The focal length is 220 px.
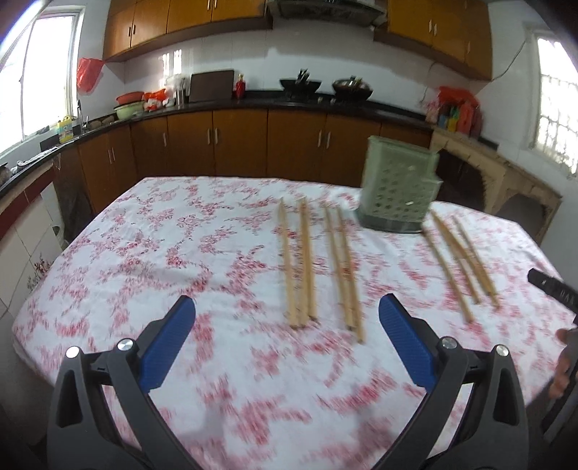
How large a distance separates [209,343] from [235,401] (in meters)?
0.063

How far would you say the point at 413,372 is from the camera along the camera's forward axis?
0.223ft

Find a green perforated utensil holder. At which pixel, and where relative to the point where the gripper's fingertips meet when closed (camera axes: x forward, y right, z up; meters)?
(399, 188), offset (0.180, 0.174, 0.109)

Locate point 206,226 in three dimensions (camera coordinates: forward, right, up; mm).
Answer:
(337, -130, 16)

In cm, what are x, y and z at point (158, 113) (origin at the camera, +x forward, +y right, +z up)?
(126.6, -97.1, 91.4)

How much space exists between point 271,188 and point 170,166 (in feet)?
4.757

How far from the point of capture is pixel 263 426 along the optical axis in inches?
4.98

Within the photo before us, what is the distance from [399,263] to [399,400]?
196 millimetres

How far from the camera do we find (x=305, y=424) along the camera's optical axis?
12.9 cm

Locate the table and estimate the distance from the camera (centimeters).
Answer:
[145, 235], 30.5 centimeters

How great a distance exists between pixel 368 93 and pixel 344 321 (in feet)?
5.561

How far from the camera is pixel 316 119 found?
1.292 m

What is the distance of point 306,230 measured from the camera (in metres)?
0.344

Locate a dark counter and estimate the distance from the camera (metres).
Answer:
(253,105), 1.255 metres

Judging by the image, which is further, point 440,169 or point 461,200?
point 440,169

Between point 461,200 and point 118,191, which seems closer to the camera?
point 461,200

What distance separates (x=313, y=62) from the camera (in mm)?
1468

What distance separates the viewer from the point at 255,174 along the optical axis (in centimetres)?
155.3

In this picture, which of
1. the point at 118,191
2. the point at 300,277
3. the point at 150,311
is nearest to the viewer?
the point at 150,311

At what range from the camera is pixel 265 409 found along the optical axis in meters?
0.139
